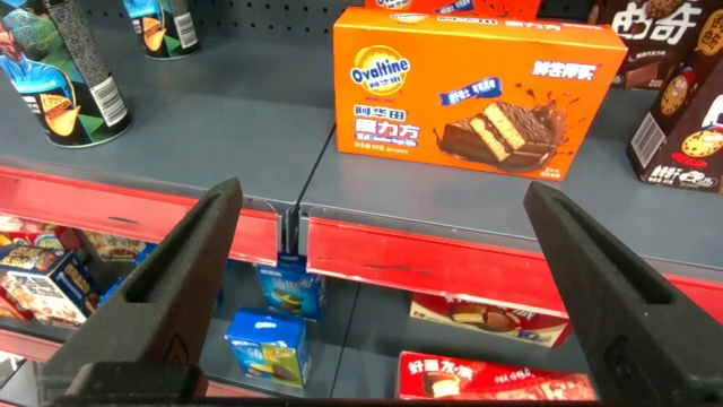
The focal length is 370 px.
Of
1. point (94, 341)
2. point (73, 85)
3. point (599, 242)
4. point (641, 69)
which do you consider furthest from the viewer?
point (641, 69)

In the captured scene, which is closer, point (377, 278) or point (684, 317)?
point (684, 317)

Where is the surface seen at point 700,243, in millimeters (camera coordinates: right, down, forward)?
(215, 27, 232)

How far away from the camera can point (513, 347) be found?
23.51 inches

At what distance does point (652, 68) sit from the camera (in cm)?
36.1

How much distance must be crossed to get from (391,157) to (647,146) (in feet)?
0.619

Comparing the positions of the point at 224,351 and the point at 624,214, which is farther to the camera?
the point at 224,351

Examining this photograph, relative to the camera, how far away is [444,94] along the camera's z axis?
0.237m

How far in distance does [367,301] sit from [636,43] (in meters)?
0.507

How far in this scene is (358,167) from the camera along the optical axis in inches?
10.83

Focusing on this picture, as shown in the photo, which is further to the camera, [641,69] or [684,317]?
[641,69]

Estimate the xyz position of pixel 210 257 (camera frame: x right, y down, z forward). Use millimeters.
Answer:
(-39, 15, 96)

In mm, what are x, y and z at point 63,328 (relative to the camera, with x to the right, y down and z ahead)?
(-499, 216, 619)

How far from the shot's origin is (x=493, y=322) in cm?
59.7

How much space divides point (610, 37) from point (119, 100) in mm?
360

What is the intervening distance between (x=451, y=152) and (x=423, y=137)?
23mm

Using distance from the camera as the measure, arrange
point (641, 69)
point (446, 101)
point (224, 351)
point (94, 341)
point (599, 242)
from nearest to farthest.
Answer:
point (94, 341), point (599, 242), point (446, 101), point (641, 69), point (224, 351)

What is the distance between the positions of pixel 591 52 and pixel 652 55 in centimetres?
22.0

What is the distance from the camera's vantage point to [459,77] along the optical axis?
0.228 meters

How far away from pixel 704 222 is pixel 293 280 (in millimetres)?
464

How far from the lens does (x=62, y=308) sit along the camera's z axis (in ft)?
1.930

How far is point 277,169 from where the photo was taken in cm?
27.9

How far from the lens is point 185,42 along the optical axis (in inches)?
16.63
